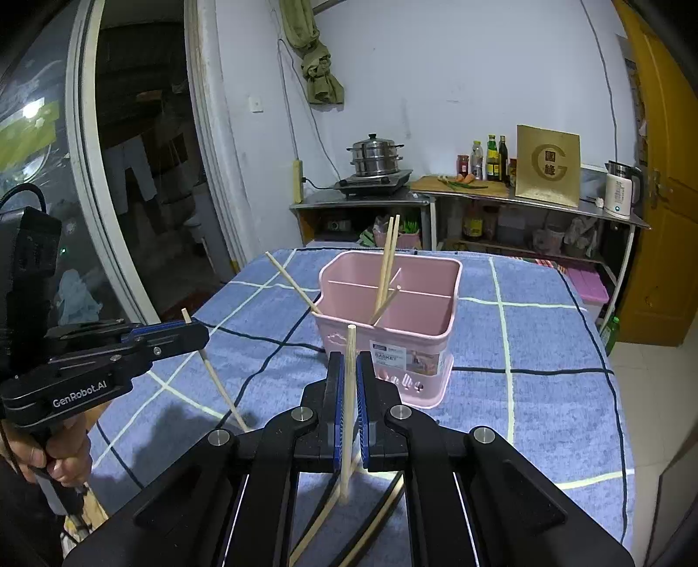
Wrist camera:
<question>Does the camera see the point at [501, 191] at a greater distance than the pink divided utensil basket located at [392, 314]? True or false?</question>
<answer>True.</answer>
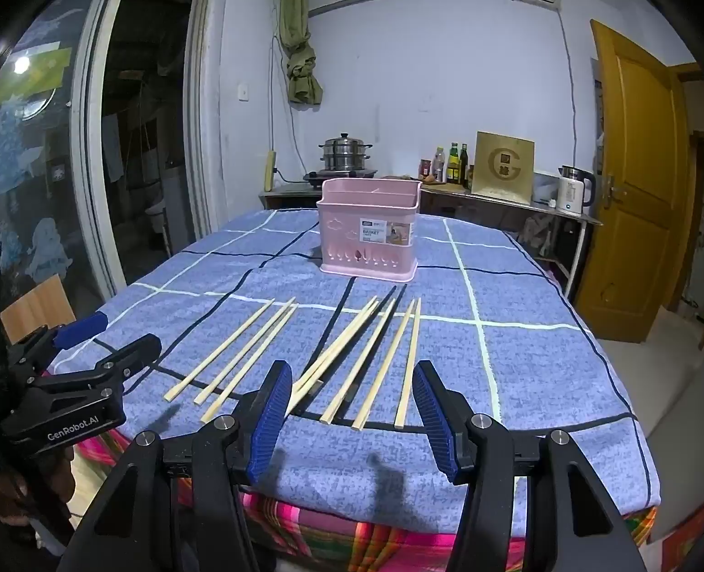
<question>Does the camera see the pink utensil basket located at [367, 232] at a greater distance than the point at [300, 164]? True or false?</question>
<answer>False.</answer>
